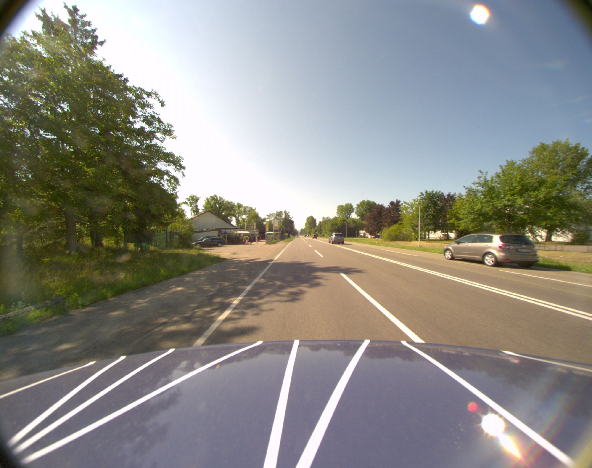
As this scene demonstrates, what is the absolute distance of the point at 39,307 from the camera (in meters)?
4.78

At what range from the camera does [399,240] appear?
3789 centimetres

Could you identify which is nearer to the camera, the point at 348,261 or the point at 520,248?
the point at 520,248

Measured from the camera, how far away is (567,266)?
282 inches

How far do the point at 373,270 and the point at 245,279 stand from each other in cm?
539

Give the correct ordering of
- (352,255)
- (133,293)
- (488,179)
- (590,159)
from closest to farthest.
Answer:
(133,293), (352,255), (488,179), (590,159)

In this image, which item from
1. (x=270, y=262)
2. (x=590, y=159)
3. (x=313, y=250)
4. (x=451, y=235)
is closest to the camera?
(x=270, y=262)

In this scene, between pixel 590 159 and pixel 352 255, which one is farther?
pixel 590 159

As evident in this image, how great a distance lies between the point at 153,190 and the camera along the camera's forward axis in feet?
40.1

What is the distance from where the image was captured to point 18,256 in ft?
32.9

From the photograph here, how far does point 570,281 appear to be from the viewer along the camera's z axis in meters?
7.11

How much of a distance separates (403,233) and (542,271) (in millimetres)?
33511

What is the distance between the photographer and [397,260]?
1187 cm

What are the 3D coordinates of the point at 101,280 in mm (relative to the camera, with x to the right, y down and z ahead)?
(-7036, 1570, 7464)

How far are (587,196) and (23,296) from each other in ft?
206

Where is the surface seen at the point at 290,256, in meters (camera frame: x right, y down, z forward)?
(-0.50, 1.52, 15.59)

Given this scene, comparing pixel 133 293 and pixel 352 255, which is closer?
pixel 133 293

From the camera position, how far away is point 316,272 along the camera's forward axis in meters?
8.93

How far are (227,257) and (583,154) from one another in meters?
55.7

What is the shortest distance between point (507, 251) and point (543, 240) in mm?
1155

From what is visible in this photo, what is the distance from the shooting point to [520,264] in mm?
8221

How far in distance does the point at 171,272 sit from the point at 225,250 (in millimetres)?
15459

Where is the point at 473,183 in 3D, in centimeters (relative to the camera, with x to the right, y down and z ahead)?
(1740, -525, 2054)
